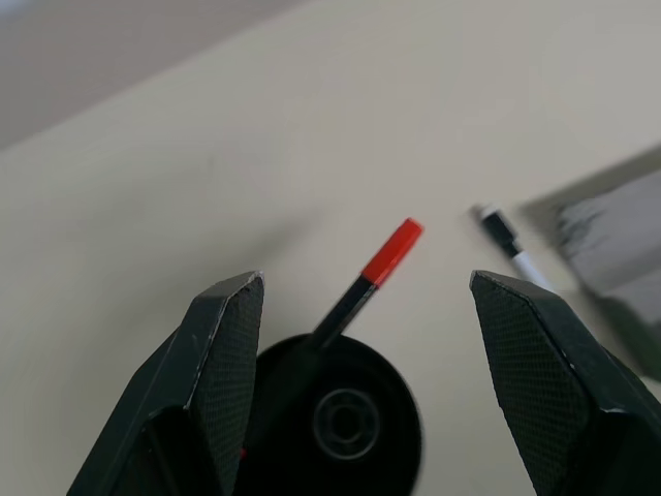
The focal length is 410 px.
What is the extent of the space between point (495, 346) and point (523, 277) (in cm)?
20.0

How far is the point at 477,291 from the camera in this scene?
10.3 centimetres

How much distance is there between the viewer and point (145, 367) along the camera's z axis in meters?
0.066

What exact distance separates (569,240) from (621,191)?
1.73 inches

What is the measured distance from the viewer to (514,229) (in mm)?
281

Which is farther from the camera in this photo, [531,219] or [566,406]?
[531,219]

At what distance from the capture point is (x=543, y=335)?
0.068 metres

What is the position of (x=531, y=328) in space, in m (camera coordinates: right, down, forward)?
(0.036, 0.014, 0.072)

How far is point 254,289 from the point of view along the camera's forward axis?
0.097 meters

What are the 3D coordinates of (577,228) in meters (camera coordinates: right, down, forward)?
(0.158, -0.014, 0.258)

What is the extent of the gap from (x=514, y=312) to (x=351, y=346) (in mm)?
103

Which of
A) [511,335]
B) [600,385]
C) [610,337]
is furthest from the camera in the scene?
[610,337]

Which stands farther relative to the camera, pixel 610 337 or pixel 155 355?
pixel 610 337

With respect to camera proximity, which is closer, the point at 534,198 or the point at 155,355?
the point at 155,355

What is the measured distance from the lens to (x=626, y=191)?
257 mm

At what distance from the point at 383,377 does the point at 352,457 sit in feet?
0.113

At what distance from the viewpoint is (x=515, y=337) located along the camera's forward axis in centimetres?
7.9

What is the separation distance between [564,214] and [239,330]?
0.245 meters

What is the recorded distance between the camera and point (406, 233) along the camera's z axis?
0.175 metres

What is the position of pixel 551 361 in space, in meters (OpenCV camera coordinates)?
(0.036, 0.018, 0.066)

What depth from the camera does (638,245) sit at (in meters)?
0.263

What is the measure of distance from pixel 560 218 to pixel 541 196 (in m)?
0.032

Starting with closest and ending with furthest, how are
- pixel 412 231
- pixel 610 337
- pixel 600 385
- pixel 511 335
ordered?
pixel 600 385
pixel 511 335
pixel 412 231
pixel 610 337
